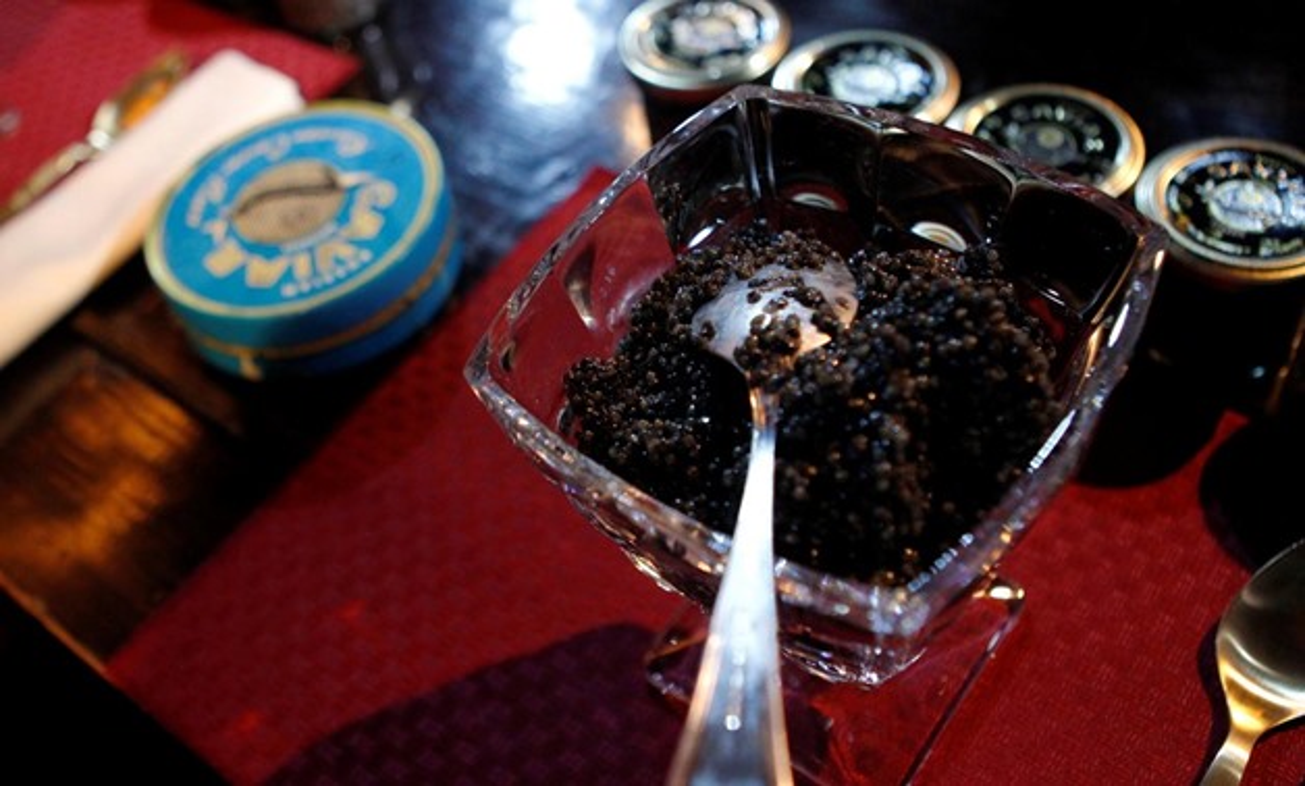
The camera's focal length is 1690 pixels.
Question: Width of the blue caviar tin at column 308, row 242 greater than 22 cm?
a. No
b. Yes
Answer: a. No

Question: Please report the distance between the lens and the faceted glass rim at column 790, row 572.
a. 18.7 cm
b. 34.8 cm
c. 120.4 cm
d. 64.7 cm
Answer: b. 34.8 cm

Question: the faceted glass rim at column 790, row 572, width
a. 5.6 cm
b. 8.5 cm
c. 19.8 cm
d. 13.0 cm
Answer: d. 13.0 cm

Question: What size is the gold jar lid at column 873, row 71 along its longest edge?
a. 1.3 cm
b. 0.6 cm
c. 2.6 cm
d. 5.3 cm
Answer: d. 5.3 cm

